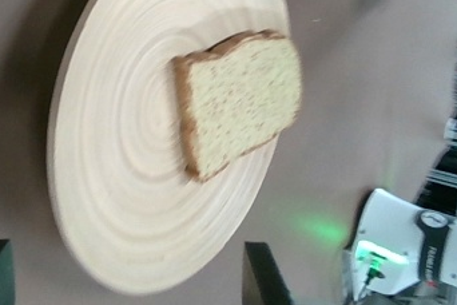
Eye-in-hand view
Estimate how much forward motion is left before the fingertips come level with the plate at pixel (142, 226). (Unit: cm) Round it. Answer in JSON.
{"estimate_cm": 25}
